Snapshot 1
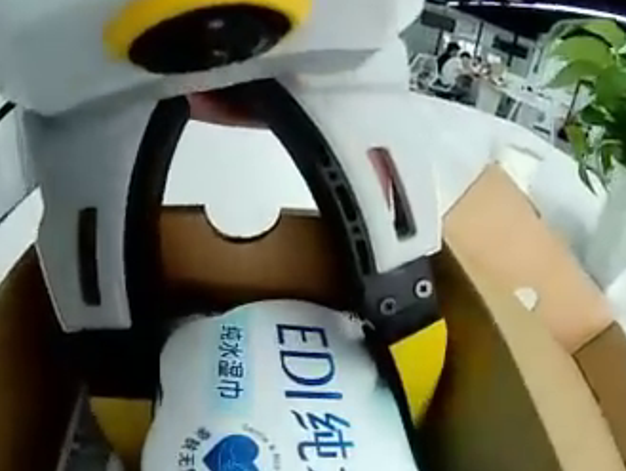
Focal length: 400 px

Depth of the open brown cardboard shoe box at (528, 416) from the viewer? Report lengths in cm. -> 8.1
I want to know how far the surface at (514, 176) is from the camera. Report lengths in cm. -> 43.0
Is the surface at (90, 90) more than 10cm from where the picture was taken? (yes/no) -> no
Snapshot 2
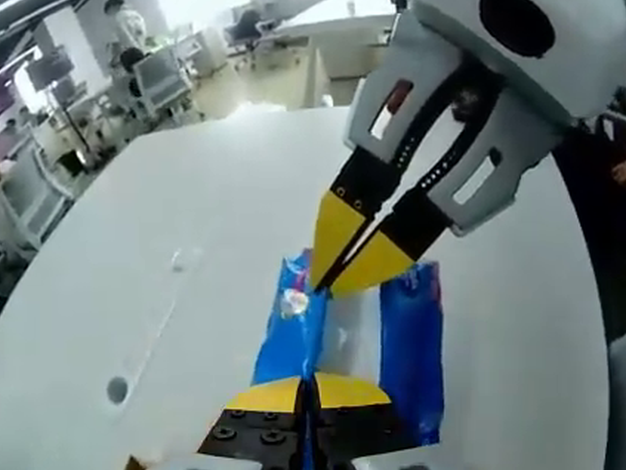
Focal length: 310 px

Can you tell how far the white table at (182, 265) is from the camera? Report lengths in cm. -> 45.7
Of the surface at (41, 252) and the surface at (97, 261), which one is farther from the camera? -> surface at (41, 252)
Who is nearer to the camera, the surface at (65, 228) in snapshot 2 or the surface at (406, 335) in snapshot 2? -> surface at (406, 335) in snapshot 2
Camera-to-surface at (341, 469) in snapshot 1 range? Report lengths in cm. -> 8.3
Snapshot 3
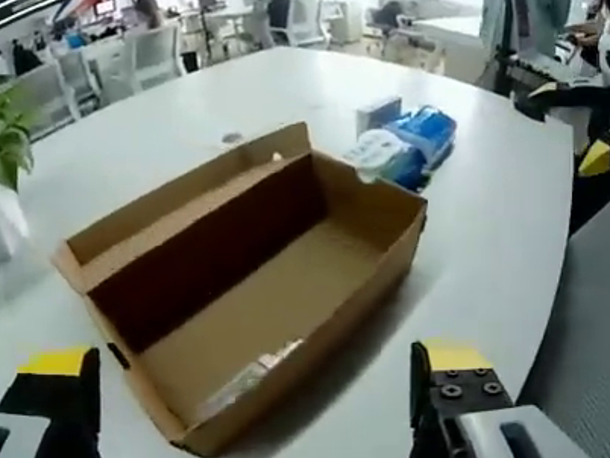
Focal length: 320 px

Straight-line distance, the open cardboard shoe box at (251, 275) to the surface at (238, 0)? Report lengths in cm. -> 627.8
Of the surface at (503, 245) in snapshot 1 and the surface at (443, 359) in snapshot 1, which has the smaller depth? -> surface at (443, 359) in snapshot 1
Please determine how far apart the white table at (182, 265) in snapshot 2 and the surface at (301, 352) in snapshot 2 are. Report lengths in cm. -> 38.3
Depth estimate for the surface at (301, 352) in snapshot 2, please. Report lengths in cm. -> 12.9
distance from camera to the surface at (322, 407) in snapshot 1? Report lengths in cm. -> 10.0
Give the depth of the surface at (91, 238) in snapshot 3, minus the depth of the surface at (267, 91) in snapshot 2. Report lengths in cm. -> -269.6
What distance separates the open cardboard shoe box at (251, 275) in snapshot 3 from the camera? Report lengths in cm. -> 35.0
